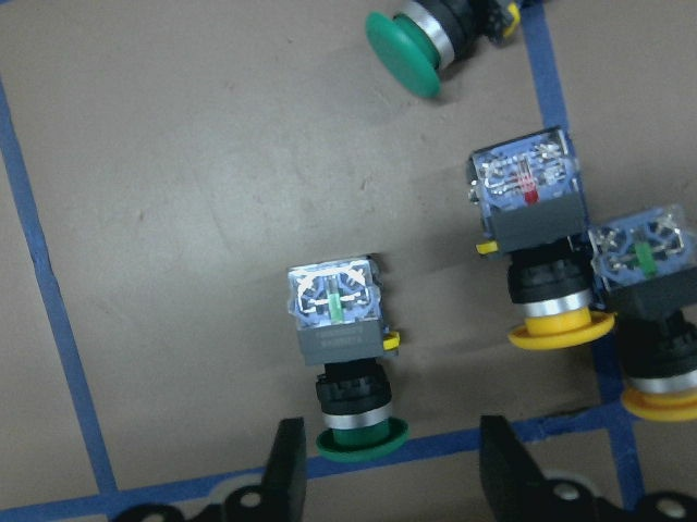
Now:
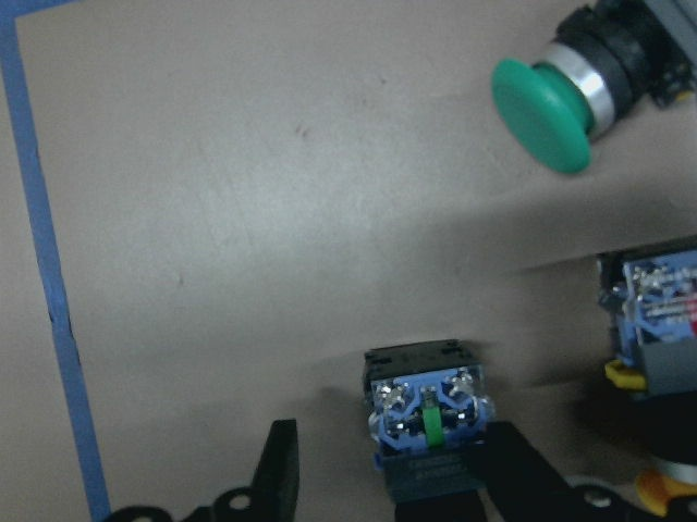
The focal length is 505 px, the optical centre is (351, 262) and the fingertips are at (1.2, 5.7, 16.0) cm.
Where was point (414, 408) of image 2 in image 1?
[320, 293]
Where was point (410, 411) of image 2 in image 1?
[317, 295]
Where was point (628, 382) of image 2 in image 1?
[487, 247]
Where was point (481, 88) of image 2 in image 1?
[364, 41]
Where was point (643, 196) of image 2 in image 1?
[493, 114]
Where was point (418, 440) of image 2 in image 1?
[324, 318]
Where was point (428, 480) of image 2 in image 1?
[331, 348]
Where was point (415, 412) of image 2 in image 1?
[321, 296]
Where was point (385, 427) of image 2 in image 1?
[299, 306]
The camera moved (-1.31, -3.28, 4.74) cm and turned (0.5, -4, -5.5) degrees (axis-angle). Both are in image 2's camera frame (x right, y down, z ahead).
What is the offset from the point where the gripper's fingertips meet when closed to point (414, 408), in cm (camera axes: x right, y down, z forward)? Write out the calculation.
Match in image 1: (320, 293)
Lens distortion: small
Without the rotation = (320, 293) rotated by (-0.5, 4, 5.5) degrees = (352, 296)
Parallax in y = 296 - 408 = -112 px
Pixels from centre = 296 - 262 = 34 px
Depth = (focal length * move down - pixels from centre * move ahead) / parallax = (505 * (-3.28) - 34 * 4.74) / (-112) = (-1656.4 - 161.16) / (-112) = -1817.56 / (-112) = 16.2 cm
Right of the camera = (x - centre x) * depth / focal length = (414 - 351) * 16.2 / 505 = 2.0 cm
Down from the camera = (y - centre y) * depth / focal length = (408 - 262) * 16.2 / 505 = 4.7 cm
Offset = (right, down, depth) - fingertips = (2.0, 4.7, 16.2) - (1.2, 5.7, 16.0) = (0.8, -1.0, 0.2) cm
If I closed now, would that point be between the fingertips? maybe
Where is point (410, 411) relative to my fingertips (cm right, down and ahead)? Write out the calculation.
Match in image 1: (317, 295)
Lens distortion: small
Without the rotation = (317, 295) rotated by (-0.5, 4, 5.5) degrees = (349, 298)
Parallax in y = 298 - 411 = -113 px
Pixels from centre = 298 - 262 = 36 px
Depth = (focal length * move down - pixels from centre * move ahead) / parallax = (505 * (-3.28) - 36 * 4.74) / (-113) = (-1656.4 - 170.64) / (-113) = -1827.04 / (-113) = 16.2 cm
Right of the camera = (x - centre x) * depth / focal length = (410 - 351) * 16.2 / 505 = 1.9 cm
Down from the camera = (y - centre y) * depth / focal length = (411 - 262) * 16.2 / 505 = 4.8 cm
Offset = (right, down, depth) - fingertips = (1.9, 4.8, 16.2) - (1.2, 5.7, 16.0) = (0.7, -0.9, 0.2) cm
If I closed now, would that point be between the fingertips? yes
